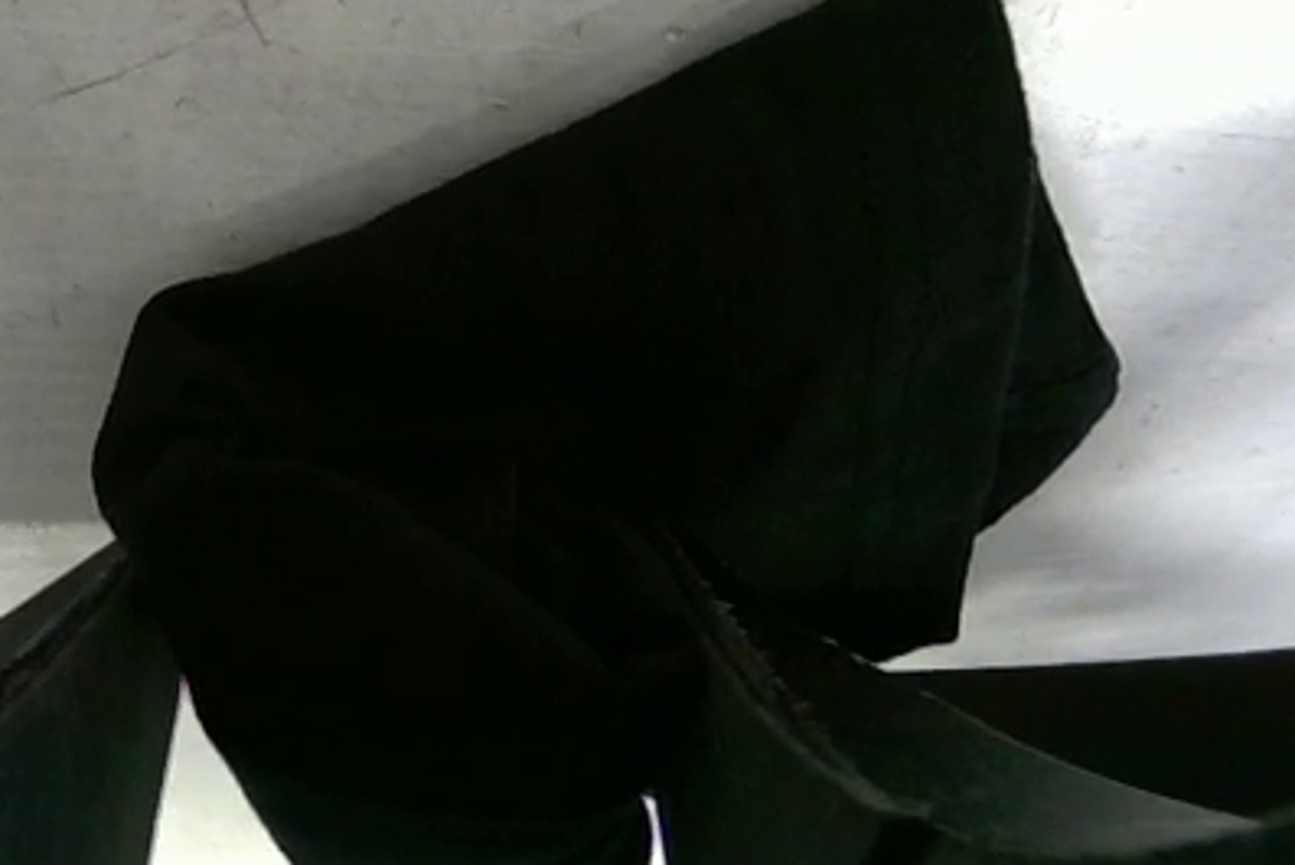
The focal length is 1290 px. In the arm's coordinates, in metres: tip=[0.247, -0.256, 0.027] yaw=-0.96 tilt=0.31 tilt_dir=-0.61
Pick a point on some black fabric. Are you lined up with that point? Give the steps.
Black fabric: pixel (764, 314)
Spot straight below the gripper: (413, 544)
Gap right in the image ~ 0.042 m
Gap up in the image ~ 0.025 m
Image right, in the arm's axes = (cos(yaw), sin(yaw)) = (cos(-0.96), sin(-0.96)) = (0.574, -0.819)
Image up, in the arm's axes = (-sin(yaw), cos(yaw)) = (0.819, 0.574)
Move = gap right * image right + gap up * image up = 0.042 * (0.574, -0.819) + 0.025 * (0.819, 0.574) = (0.045, -0.020) m
Target = tip + move = (0.247, -0.256) + (0.045, -0.020) = (0.292, -0.276) m
Length of the move = sqrt(0.045**2 + (-0.020)**2) = 0.049 m
Lined up (within 0.02 m)? 0.049 >= 0.02, so no
